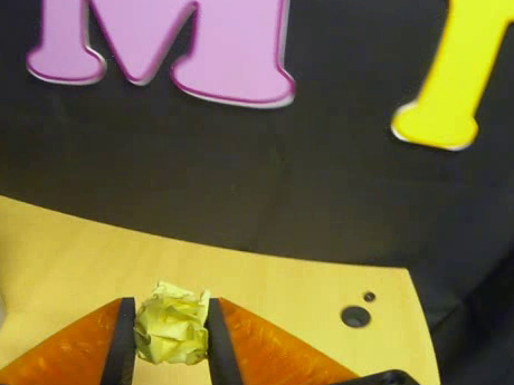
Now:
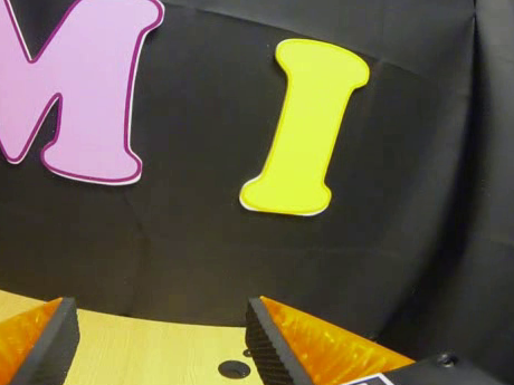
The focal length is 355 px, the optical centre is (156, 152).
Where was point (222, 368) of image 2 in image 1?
[345, 315]
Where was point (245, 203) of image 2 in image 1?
[396, 132]
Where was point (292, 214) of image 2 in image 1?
[439, 147]
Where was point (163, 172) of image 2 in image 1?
[313, 95]
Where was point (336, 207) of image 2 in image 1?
[479, 143]
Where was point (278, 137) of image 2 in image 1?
[437, 63]
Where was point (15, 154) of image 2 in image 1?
[138, 73]
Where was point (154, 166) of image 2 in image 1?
[305, 88]
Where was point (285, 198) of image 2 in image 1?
[435, 128]
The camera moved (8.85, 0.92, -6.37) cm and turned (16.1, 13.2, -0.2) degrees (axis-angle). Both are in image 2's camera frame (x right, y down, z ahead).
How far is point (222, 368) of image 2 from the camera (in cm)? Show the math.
In image 1: (345, 315)
Lens distortion: too large to triangulate
Depth by eye: about 46.9 cm
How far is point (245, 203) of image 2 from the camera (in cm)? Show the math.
In image 1: (396, 132)
Lens distortion: too large to triangulate
Depth by eye: about 52.1 cm
